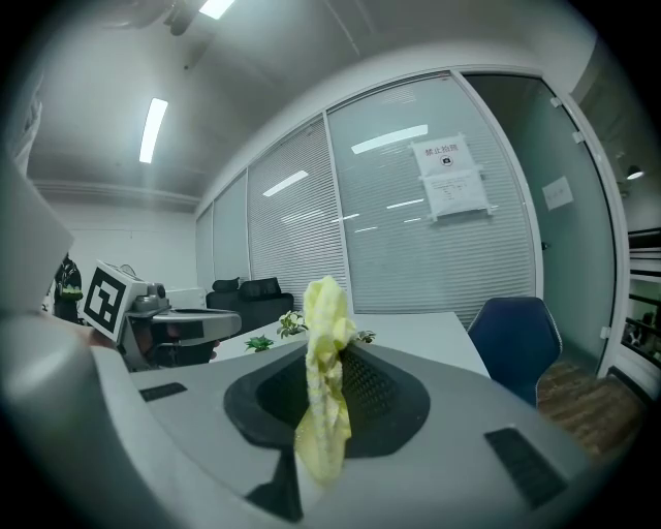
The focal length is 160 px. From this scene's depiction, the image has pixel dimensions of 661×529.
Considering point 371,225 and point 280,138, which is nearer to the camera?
point 371,225

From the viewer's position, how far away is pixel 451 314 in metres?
0.631

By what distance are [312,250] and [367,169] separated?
66.7cm

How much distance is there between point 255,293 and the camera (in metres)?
1.172

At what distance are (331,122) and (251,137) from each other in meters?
1.276

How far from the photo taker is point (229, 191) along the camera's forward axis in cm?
187.1

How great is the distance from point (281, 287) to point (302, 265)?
1.020 ft

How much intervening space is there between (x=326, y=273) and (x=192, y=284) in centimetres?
318.3

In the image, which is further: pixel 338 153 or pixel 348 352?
pixel 338 153

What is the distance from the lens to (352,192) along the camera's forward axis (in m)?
0.966

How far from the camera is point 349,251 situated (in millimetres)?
992

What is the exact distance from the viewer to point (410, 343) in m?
0.484

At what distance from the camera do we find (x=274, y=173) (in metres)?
1.373

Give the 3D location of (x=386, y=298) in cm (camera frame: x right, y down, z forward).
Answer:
(34.1, 20.8, 87.4)

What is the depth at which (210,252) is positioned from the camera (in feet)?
7.277

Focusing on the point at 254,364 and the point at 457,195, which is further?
the point at 457,195

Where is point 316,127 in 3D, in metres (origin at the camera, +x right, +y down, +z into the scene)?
(-0.107, -1.187, 1.116)
